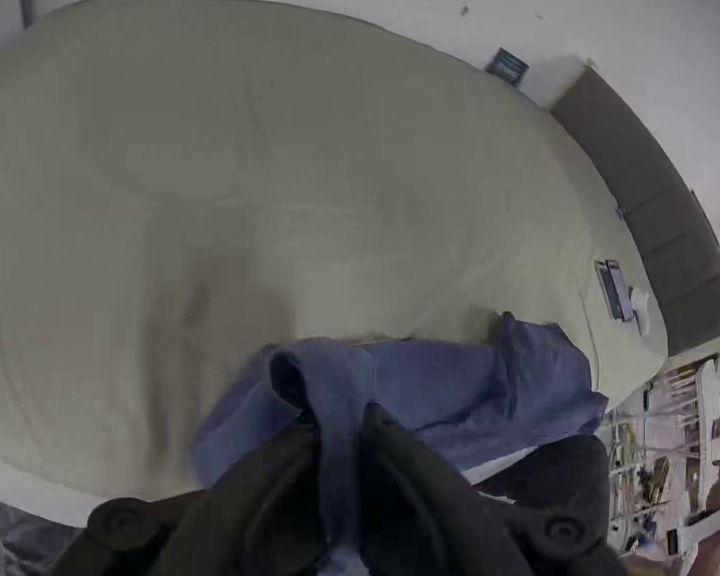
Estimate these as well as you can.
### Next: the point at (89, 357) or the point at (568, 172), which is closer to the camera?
The point at (89, 357)

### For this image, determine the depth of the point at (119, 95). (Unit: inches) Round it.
Roughly 11 inches

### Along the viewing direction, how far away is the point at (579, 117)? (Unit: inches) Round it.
Roughly 34 inches

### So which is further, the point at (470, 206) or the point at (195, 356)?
The point at (470, 206)

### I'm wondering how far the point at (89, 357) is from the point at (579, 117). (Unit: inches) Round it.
Roughly 60 inches

